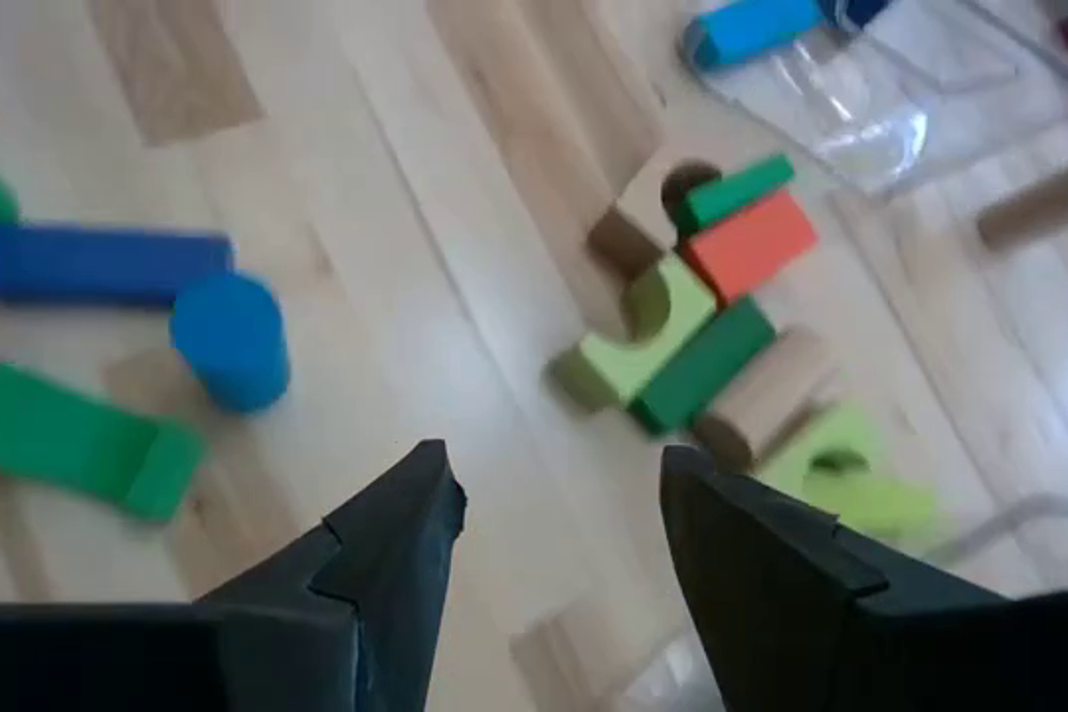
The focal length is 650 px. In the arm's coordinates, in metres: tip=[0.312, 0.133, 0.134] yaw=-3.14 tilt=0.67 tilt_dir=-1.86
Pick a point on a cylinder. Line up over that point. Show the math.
Cylinder: pixel (226, 315)
Going straight down, the gripper lands at: (446, 510)
Gap right in the image ≈ -0.072 m
Gap up in the image ≈ 0.048 m
Image right, in the arm's axes = (cos(yaw), sin(yaw)) = (cos(-3.14), sin(-3.14)) = (-1.000, -0.002)
Image up, in the arm's axes = (-sin(yaw), cos(yaw)) = (0.002, -1.000)
Move = gap right × image right + gap up × image up = -0.072 × (-1.000, -0.002) + 0.048 × (0.002, -1.000) = (0.072, -0.048) m
Goal = tip + move = (0.312, 0.133) + (0.072, -0.048) = (0.384, 0.085) m
Distance to move = √(0.072² + (-0.048)²) = 0.087 m
Lined up before the move (within 0.02 m)? 0.087 ≥ 0.02, so no
